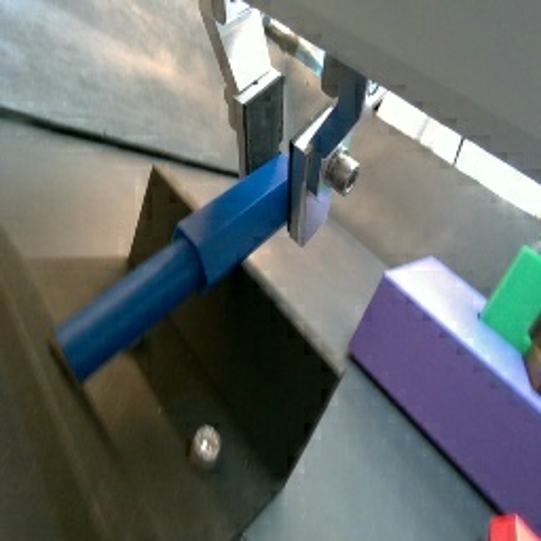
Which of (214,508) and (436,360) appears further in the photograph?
(436,360)

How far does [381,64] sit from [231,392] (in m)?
0.108

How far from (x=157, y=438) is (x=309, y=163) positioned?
88 millimetres

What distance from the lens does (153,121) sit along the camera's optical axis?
34.0cm

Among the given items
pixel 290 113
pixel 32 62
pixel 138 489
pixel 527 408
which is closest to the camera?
pixel 138 489

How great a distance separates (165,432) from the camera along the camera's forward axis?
0.379ft

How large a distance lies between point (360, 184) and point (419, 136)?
111mm

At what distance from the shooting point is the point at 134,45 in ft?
1.100

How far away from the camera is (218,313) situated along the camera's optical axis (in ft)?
0.468

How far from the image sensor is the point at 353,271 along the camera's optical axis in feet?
1.334

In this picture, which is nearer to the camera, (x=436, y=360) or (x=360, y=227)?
(x=436, y=360)

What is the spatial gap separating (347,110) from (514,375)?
0.181m

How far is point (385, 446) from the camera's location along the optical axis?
187mm

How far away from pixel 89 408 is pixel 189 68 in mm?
368

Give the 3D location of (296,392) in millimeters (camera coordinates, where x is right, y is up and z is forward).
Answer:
(12, -34, 122)

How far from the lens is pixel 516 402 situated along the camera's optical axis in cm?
18.5

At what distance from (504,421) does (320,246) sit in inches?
10.01

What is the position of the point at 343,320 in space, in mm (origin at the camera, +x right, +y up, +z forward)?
(69, -33, 287)

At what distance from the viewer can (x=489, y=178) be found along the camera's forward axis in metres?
0.527

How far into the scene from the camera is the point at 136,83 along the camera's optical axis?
0.330 meters

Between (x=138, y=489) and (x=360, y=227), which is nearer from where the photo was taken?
(x=138, y=489)

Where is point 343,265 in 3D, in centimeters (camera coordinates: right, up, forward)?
(9.7, 0.5, 40.6)

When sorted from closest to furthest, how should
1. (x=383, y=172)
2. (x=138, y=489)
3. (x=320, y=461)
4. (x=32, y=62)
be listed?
(x=138, y=489), (x=320, y=461), (x=32, y=62), (x=383, y=172)
